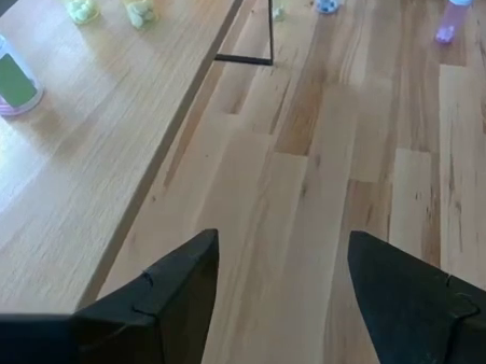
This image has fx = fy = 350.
- Would a small move of the gripper to the camera's left take it farther from the yellowish bottle at [142, 18]?
- No.
- If we want the pink bottle at [456, 7] and the green label at [3, 74] less likely to touch, which way should the green label at [3, 74] be nudged sideways in the picture, left or right?
- Left.
- If the photo were rotated 90 degrees clockwise, would the yellowish bottle at [142, 18] appear above or below the green label at [3, 74]?
- Below.
- To push the pink bottle at [456, 7] off the nearer of the photo's left and right edges, which side of it do I poke, left or right?
- Left.
